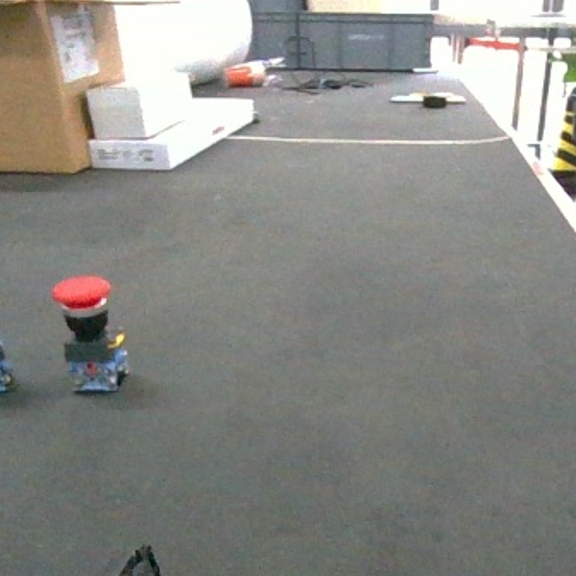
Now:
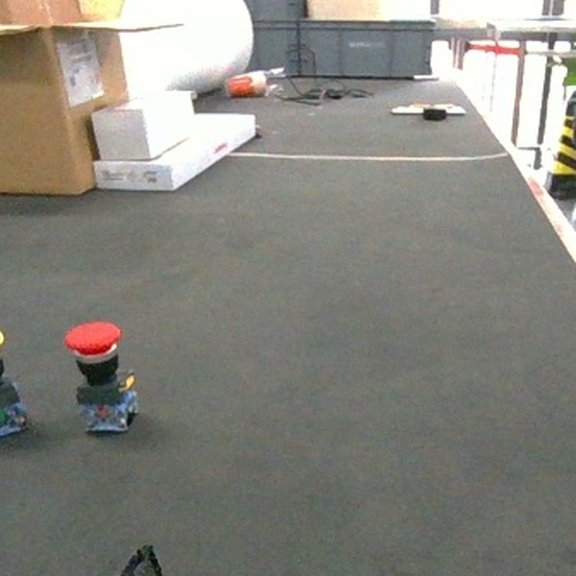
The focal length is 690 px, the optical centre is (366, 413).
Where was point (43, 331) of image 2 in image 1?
[33, 297]
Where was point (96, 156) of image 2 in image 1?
[91, 135]
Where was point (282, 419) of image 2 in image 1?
[278, 380]
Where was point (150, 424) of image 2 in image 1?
[141, 384]
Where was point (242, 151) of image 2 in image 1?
[240, 135]
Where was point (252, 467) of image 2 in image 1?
[247, 425]
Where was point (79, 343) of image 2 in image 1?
[67, 296]
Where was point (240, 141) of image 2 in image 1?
[238, 125]
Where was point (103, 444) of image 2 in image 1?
[92, 403]
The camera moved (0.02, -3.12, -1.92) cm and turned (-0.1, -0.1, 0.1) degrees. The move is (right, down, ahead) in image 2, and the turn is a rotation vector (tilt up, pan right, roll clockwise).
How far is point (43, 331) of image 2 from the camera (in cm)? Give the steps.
Match in image 1: (33, 297)
Lens distortion: small
Without the rotation = (33, 297) rotated by (0.1, 0.1, -0.1) degrees = (34, 296)
Parallax in y = 296 − 331 = -35 px
Pixels from centre = 296 − 413 = -117 px
Depth = (focal length × move down − pixels from centre × move ahead) / parallax = (690 × (-3.12) − (-117) × (-1.92)) / (-35) = (-2152.8 − 224.64) / (-35) = -2377.44 / (-35) = 67.9 cm
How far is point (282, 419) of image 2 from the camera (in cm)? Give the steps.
Match in image 1: (278, 380)
Lens distortion: small
Without the rotation = (278, 380) rotated by (0.1, 0.1, -0.1) degrees = (279, 379)
Parallax in y = 379 − 419 = -40 px
Pixels from centre = 379 − 413 = -34 px
Depth = (focal length × move down − pixels from centre × move ahead) / parallax = (690 × (-3.12) − (-34) × (-1.92)) / (-40) = (-2152.8 − 65.28) / (-40) = -2218.08 / (-40) = 55.5 cm
